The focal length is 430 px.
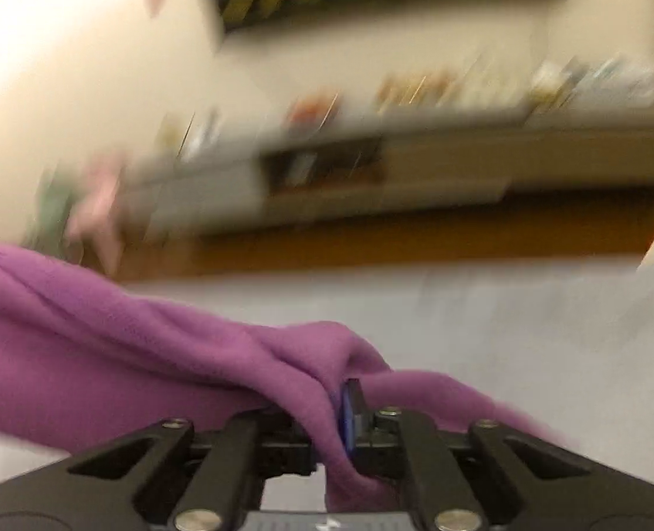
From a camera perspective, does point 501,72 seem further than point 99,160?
No

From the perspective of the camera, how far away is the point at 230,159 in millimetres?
1700

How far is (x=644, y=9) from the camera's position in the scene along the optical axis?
1.265 meters

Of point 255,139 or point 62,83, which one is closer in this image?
point 255,139

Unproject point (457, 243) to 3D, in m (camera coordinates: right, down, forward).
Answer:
(0.477, -0.083, 1.565)

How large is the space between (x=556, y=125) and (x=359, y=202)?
0.786 meters

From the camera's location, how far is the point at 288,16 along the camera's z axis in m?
1.577

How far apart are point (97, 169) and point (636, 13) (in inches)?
111.76

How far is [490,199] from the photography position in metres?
1.673

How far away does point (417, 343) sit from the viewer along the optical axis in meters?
0.494

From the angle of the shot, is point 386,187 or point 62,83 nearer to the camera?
point 386,187

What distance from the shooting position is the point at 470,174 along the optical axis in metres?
1.490

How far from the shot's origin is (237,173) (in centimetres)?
172.7

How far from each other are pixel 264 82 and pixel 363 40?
1.603 feet

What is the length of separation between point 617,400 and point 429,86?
161.6 cm

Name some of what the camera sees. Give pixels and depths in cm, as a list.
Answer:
- pale bench (531, 340): 45.1 cm

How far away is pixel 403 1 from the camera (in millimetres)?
1483

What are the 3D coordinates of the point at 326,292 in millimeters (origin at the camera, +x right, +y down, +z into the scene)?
(-1, 38, 625)
